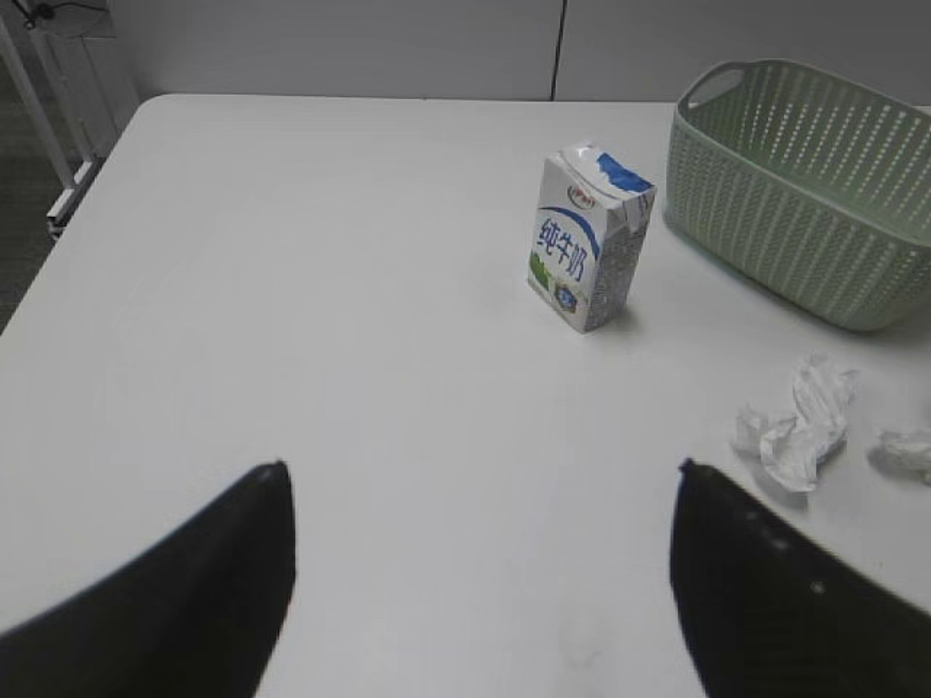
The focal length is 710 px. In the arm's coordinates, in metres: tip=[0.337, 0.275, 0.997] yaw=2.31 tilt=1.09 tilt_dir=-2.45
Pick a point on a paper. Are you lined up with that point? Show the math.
Paper: at (790, 444)
Where the gripper would land if lowered vertically: below the picture
Offset right in the picture ≈ 0.204 m
Offset up in the picture ≈ 0.178 m
Picture right, in the arm's axes = (cos(yaw), sin(yaw)) = (cos(2.31), sin(2.31)) = (-0.674, 0.739)
Picture up, in the arm's axes = (-sin(yaw), cos(yaw)) = (-0.739, -0.674)
Move = offset right · picture right + offset up · picture up = 0.204 · (-0.674, 0.739) + 0.178 · (-0.739, -0.674) = (-0.269, 0.031) m
Goal = tip + move = (0.337, 0.275) + (-0.269, 0.031) = (0.068, 0.306) m
Distance to move = √((-0.269)² + 0.031²) = 0.271 m
Lined up (within 0.02 m)? 0.271 ≥ 0.02, so no
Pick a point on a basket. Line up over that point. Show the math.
Basket: at (812, 239)
Where the gripper would land if lowered vertically: below the picture
Offset right in the picture ≈ 0.230 m
Offset up in the picture ≈ 0.297 m
Picture right, in the arm's axes = (cos(yaw), sin(yaw)) = (cos(2.31), sin(2.31)) = (-0.674, 0.739)
Picture up, in the arm's axes = (-sin(yaw), cos(yaw)) = (-0.739, -0.674)
Move = offset right · picture right + offset up · picture up = 0.230 · (-0.674, 0.739) + 0.297 · (-0.739, -0.674) = (-0.375, -0.030) m
Goal = tip + move = (0.337, 0.275) + (-0.375, -0.030) = (-0.038, 0.245) m
Distance to move = √((-0.375)² + (-0.030)²) = 0.376 m
Lined up to begin with (within 0.02 m)? 0.376 ≥ 0.02, so no
